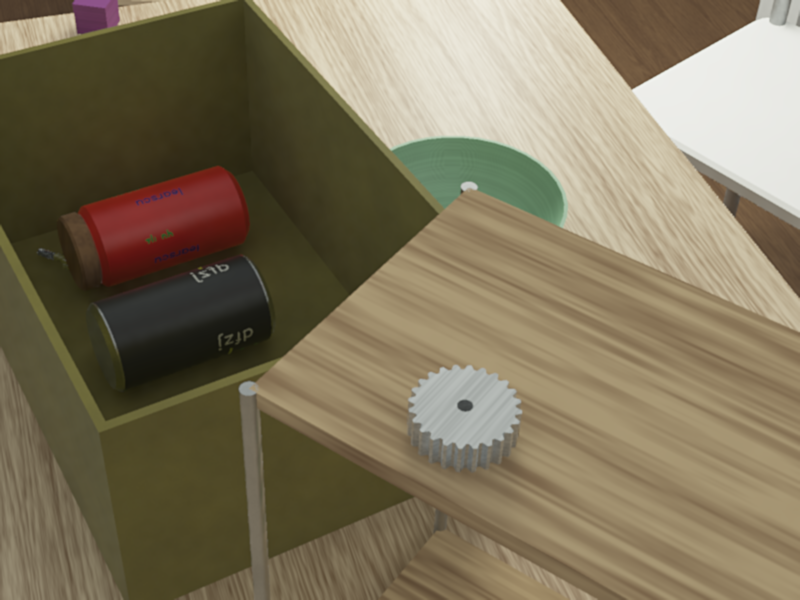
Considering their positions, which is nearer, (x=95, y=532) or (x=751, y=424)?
(x=751, y=424)

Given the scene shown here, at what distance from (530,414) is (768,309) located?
536 mm

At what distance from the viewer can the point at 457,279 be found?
0.624m

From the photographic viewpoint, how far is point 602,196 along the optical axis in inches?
44.97

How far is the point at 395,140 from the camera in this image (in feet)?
3.913

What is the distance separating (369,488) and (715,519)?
0.368 metres

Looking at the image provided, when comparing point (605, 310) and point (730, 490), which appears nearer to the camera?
point (730, 490)

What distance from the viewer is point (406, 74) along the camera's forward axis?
1.272m

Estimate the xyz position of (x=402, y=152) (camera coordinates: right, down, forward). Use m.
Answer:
(0.002, -0.122, 1.103)

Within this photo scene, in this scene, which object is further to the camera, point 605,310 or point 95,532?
point 95,532

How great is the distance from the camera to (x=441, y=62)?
1290 mm

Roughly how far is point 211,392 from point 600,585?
11.60 inches

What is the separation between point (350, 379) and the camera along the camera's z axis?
1.883 feet

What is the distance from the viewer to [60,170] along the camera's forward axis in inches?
41.25

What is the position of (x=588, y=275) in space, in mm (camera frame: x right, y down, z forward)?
(89, -12, 629)

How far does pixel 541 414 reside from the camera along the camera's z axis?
1.845ft

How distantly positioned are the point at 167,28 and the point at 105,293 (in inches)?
8.22
